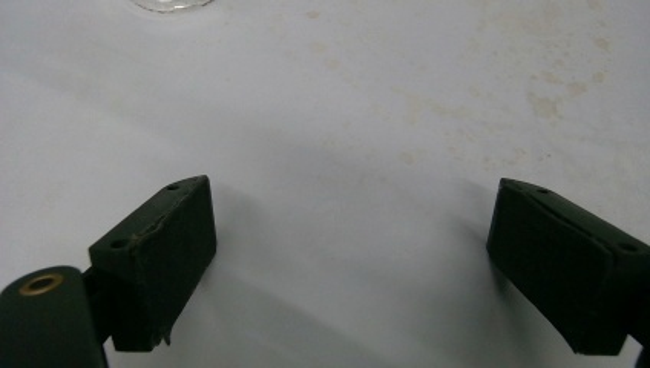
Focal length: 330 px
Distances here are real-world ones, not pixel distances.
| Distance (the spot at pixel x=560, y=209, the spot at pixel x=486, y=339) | 4.3 centimetres |
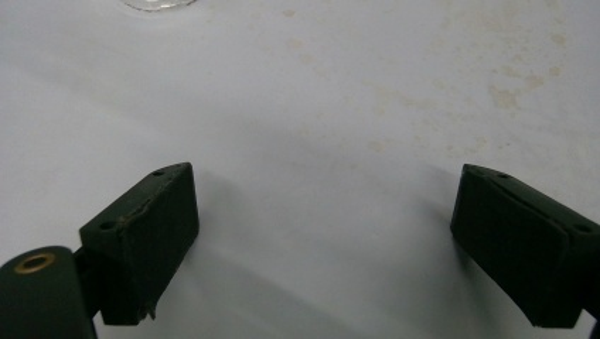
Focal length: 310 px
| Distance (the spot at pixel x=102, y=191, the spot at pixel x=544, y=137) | 16.4 centimetres |
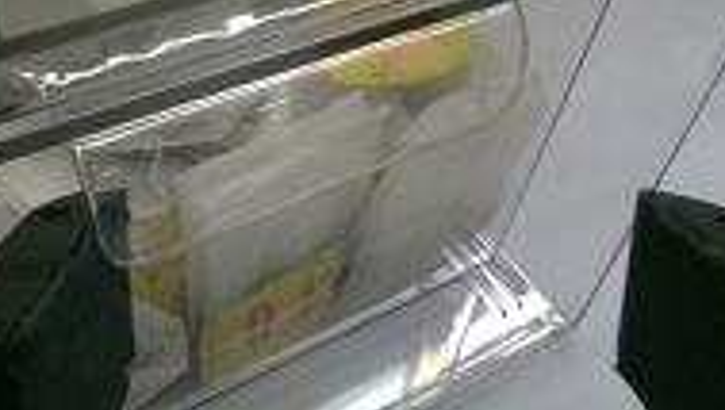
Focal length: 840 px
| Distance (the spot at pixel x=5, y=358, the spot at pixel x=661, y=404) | 6.8 centimetres |
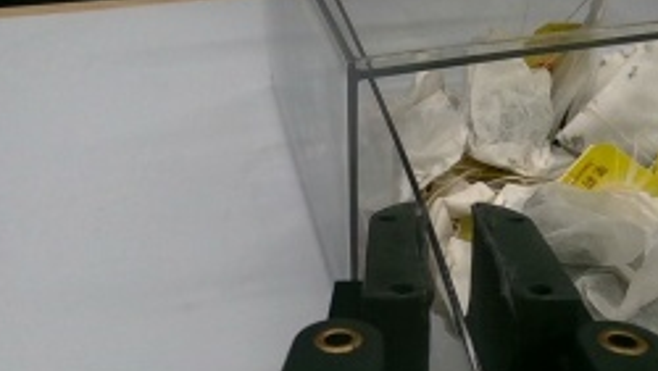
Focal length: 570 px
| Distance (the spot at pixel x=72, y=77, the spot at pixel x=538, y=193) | 29.0 centimetres |
